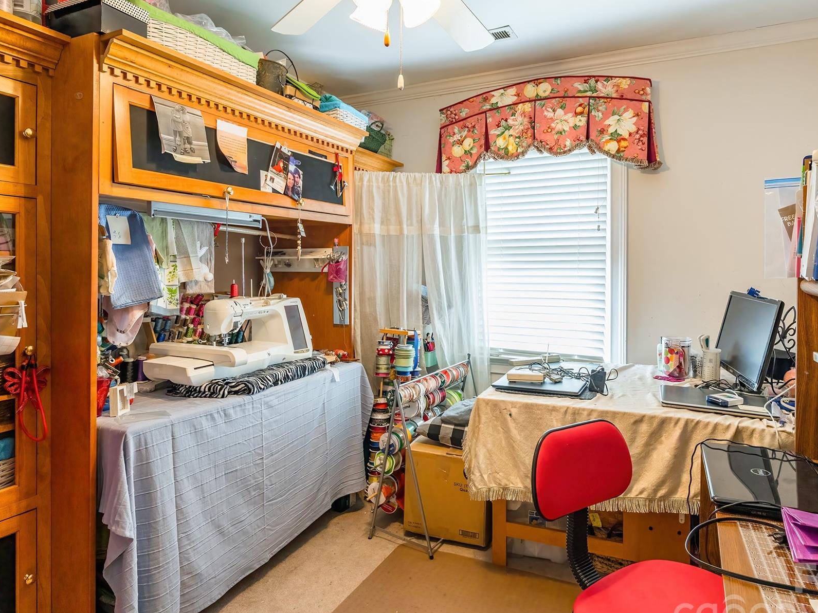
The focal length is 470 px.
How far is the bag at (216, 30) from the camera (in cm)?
185.9
